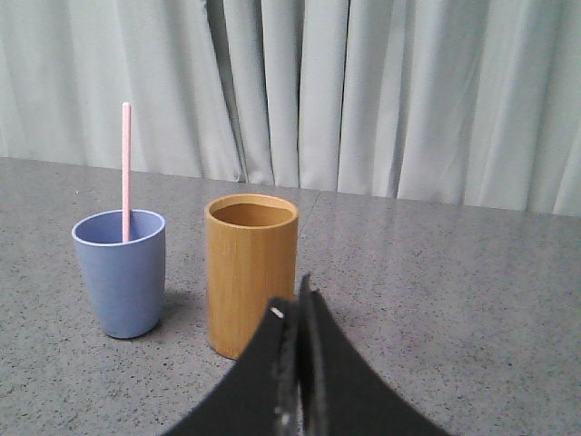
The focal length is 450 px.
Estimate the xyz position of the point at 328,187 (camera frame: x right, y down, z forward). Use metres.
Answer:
(0.075, -0.037, 0.820)

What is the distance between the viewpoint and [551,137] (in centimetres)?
71.8

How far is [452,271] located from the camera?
0.56m

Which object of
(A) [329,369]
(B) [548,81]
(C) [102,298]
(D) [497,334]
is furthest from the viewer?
(B) [548,81]

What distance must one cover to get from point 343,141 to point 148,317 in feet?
1.58

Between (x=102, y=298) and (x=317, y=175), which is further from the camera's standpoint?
(x=317, y=175)

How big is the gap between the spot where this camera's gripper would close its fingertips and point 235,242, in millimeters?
240

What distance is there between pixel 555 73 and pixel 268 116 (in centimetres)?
45.8

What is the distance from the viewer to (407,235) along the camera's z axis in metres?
0.65

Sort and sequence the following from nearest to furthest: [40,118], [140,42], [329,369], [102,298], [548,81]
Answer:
1. [329,369]
2. [102,298]
3. [548,81]
4. [140,42]
5. [40,118]

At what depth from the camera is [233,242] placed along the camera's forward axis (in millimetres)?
353

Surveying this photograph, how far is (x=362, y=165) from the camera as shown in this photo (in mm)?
795

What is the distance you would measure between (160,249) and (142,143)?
0.52 m

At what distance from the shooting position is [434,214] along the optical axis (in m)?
0.73

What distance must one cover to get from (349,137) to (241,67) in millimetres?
220

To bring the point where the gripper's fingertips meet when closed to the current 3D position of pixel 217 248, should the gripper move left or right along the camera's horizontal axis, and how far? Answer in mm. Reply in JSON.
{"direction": "left", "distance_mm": 60}

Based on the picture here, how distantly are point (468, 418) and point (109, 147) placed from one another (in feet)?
2.59

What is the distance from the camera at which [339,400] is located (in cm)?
6.9

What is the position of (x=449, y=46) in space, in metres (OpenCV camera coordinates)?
(0.251, -0.248, 0.696)

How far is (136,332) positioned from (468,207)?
57.9 centimetres

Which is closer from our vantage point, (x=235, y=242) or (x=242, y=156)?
(x=235, y=242)

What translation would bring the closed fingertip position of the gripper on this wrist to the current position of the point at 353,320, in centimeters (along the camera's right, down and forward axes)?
(6.5, 8.3, 34.2)

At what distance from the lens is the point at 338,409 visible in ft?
0.22

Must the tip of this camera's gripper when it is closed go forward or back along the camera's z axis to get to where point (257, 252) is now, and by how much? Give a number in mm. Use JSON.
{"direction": "forward", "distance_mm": 239}

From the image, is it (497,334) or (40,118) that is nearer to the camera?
(497,334)

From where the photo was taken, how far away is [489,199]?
765mm

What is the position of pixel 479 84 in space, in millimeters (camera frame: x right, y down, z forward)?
(309, -197, 724)
